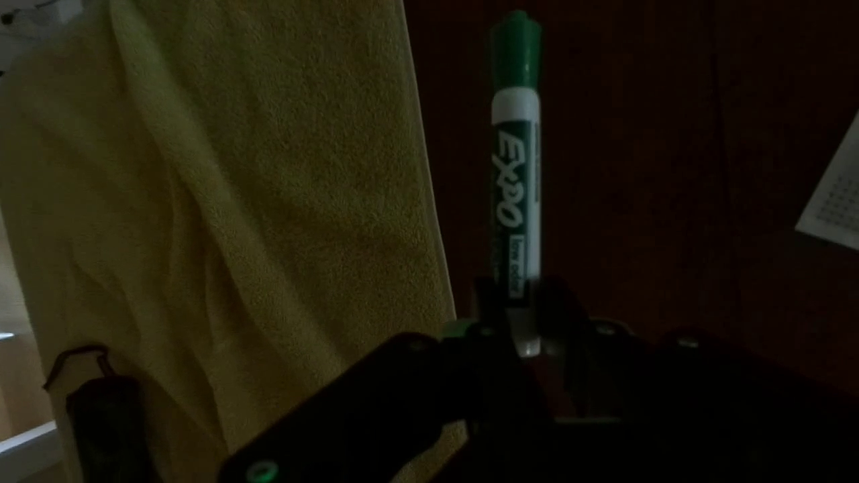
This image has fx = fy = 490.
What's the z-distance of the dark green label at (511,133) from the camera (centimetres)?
about 16.0 centimetres
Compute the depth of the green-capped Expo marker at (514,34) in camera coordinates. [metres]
about 0.159 metres
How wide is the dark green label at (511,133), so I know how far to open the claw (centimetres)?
about 1.2 centimetres
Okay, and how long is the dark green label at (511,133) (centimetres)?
about 6.0 centimetres
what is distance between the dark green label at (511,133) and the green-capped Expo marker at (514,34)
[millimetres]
about 32 millimetres
